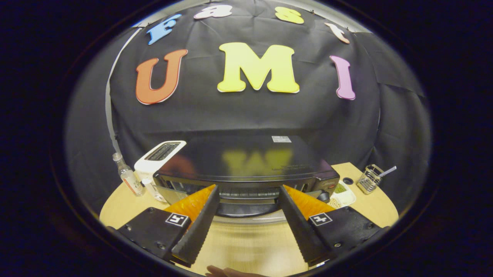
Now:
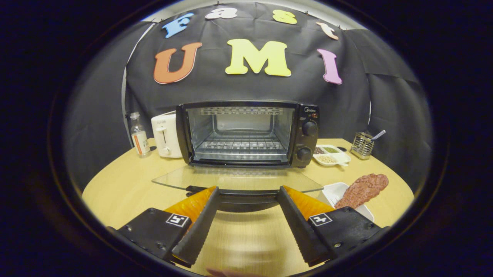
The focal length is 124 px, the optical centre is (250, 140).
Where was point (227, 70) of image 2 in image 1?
[220, 87]
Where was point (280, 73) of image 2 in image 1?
[286, 89]
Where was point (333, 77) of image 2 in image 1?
[347, 92]
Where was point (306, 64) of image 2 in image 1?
[317, 75]
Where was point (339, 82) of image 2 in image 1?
[353, 97]
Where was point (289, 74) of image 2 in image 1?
[297, 89]
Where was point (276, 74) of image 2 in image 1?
[281, 90]
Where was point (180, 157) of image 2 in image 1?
hidden
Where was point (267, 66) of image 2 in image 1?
[270, 80]
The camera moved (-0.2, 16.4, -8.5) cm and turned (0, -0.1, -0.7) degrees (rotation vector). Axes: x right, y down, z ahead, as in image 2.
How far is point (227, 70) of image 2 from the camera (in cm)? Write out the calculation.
Match in image 1: (220, 87)
Lens distortion: too large to triangulate
Depth ≈ 53.8 cm
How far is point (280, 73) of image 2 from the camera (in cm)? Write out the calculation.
Match in image 1: (286, 89)
Lens distortion: too large to triangulate
Depth ≈ 56.1 cm
